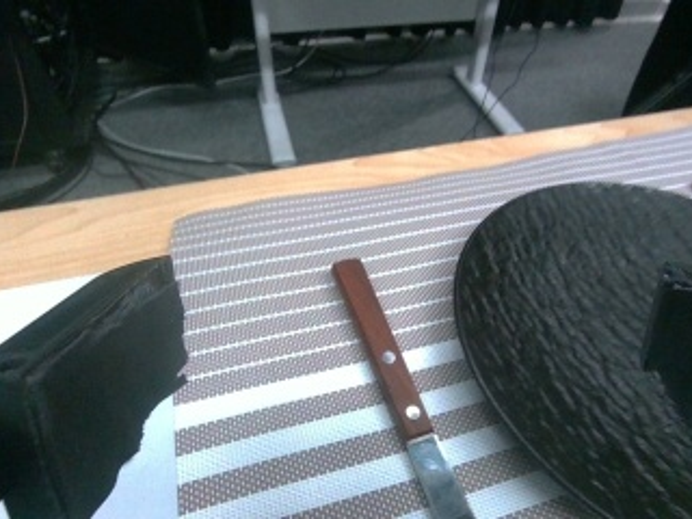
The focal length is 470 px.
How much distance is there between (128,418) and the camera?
72mm

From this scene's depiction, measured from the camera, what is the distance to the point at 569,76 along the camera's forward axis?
1.832m

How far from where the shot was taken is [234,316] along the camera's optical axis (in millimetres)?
236

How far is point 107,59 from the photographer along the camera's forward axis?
69.49 inches

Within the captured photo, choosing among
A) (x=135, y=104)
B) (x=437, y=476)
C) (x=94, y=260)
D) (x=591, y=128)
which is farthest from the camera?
(x=135, y=104)

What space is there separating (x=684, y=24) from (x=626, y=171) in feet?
3.775

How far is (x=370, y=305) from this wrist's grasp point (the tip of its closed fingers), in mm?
118

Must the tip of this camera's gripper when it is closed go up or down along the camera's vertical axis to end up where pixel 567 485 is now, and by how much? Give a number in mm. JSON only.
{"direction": "down", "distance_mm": 72}

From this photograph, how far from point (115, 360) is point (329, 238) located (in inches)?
8.28

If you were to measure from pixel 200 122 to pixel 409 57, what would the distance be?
2.991ft

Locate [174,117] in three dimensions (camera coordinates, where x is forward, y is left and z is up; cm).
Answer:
(158.4, 57.2, 47.4)

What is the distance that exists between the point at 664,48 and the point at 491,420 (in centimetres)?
138.2

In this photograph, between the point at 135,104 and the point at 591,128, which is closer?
the point at 591,128

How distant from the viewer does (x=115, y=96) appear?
1.670 meters

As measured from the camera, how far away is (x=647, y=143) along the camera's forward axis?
36.1 cm

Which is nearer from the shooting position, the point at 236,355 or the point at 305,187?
the point at 236,355

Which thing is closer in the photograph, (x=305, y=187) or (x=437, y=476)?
(x=437, y=476)

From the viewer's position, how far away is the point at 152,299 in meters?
0.080

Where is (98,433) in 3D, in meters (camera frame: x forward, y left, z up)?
(0.066, 0.034, -0.024)

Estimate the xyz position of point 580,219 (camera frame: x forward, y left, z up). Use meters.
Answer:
(0.263, -0.135, 0.023)

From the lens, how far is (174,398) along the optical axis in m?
0.206

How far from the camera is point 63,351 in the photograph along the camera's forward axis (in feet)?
0.202

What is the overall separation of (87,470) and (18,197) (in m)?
1.455

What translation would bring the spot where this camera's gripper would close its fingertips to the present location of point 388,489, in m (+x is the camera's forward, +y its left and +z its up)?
(0.068, -0.001, -0.083)

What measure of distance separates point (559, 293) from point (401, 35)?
2075 mm

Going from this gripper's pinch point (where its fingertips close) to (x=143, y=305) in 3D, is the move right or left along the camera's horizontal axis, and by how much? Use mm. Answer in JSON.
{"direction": "left", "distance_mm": 48}

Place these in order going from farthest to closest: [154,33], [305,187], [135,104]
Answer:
[135,104]
[154,33]
[305,187]
